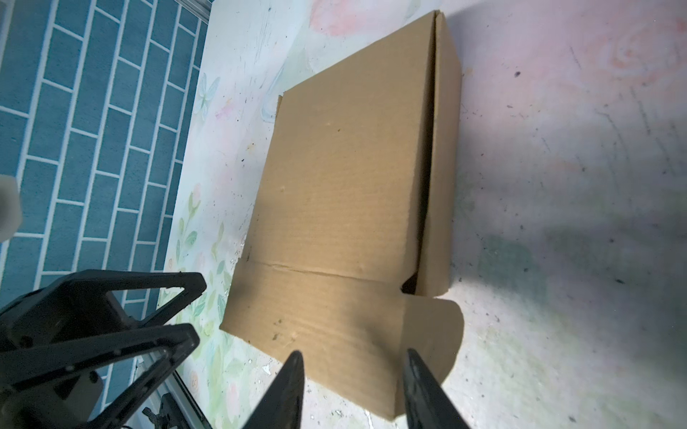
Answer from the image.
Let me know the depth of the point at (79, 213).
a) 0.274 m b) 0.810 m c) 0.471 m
c
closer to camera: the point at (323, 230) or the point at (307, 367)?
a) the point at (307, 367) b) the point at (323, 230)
a
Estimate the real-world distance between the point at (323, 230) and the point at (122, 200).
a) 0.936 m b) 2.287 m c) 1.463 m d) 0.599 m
d
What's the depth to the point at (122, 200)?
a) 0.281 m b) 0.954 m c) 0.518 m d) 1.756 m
c
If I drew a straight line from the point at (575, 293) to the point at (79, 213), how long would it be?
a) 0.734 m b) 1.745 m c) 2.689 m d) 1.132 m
a
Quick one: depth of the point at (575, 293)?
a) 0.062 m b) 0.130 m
b
